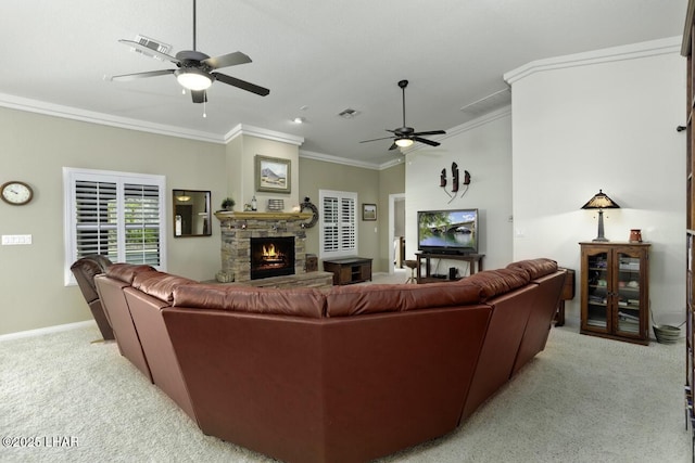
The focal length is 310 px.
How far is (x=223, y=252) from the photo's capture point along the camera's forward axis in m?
5.46

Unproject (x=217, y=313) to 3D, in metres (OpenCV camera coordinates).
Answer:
(-0.61, 0.39, 1.46)

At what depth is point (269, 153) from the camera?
5.51m

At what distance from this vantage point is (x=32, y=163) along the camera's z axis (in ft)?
12.8

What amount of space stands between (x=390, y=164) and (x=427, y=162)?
63.8 inches

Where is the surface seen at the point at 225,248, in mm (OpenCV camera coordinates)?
(-2127, 303, 5387)

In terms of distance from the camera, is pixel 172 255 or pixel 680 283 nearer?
pixel 680 283

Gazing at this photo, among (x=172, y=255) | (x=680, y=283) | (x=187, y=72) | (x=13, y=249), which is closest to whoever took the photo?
(x=187, y=72)

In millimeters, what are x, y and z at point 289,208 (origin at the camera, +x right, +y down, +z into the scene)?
(-1089, -428, 5801)

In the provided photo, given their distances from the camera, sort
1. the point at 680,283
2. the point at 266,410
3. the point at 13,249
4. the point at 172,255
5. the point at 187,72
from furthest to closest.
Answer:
the point at 172,255
the point at 13,249
the point at 680,283
the point at 187,72
the point at 266,410

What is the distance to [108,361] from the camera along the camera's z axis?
296 cm

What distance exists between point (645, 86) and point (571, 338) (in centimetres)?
281

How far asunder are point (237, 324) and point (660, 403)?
2832 mm

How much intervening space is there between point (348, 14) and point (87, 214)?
4.23m

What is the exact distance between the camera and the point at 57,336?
12.3 feet

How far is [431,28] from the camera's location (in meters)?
2.88

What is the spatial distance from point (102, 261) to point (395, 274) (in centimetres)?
607

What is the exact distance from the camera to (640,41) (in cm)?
323

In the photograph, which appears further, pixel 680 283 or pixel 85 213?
pixel 85 213

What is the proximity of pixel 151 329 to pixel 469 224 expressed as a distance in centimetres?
497

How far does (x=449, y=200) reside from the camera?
6012 mm

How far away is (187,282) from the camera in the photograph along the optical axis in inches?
70.7

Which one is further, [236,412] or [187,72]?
[187,72]
